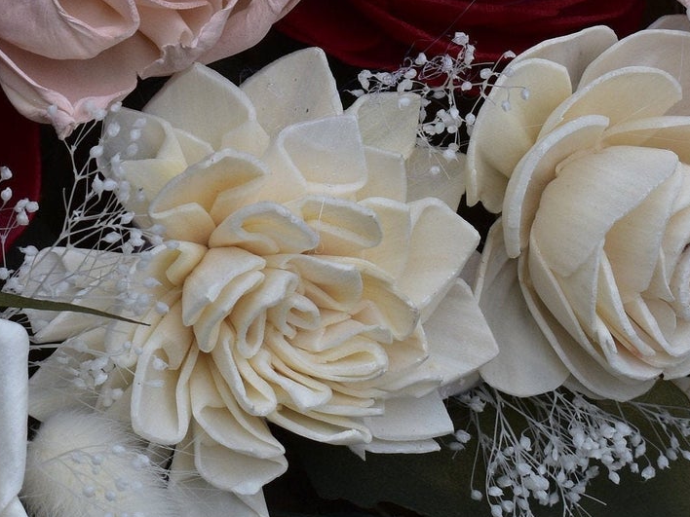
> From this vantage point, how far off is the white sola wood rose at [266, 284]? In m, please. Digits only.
0.320
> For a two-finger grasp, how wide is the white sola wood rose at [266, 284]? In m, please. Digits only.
0.069
